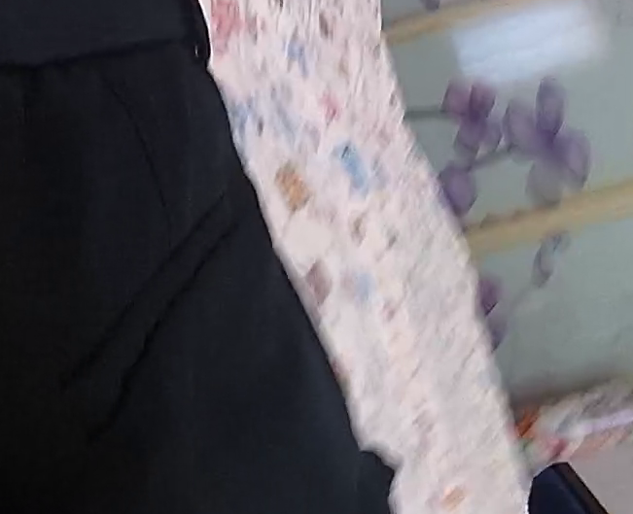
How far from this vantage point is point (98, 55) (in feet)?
0.44

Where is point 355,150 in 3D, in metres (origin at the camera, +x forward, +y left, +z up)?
(0.602, -0.040, 0.109)

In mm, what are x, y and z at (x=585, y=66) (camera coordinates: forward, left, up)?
(1962, -985, 711)

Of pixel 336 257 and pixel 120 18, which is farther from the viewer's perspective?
pixel 336 257

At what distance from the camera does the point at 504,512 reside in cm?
113.8

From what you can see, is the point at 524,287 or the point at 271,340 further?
the point at 524,287

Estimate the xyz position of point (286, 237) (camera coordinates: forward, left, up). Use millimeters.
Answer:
(357, 18, 12)

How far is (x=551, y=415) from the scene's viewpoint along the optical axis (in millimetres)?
2136

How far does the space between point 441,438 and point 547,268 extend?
1.76 meters

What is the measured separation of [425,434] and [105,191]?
0.53m

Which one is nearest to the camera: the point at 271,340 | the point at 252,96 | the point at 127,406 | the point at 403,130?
the point at 127,406

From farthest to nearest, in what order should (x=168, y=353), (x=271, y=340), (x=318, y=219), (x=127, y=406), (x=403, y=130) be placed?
(x=403, y=130), (x=318, y=219), (x=271, y=340), (x=168, y=353), (x=127, y=406)

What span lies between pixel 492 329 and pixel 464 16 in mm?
1225

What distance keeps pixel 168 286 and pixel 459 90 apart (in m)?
2.11

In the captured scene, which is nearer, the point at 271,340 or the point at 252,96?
the point at 271,340

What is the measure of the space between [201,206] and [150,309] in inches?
1.84

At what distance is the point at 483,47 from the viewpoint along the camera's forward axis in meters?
2.02

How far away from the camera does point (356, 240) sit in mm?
536

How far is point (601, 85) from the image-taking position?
197.2cm

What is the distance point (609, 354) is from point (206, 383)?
248.5 cm

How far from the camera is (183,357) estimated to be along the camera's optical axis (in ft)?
0.48

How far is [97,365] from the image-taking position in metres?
0.11

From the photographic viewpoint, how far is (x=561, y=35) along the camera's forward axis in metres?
1.95
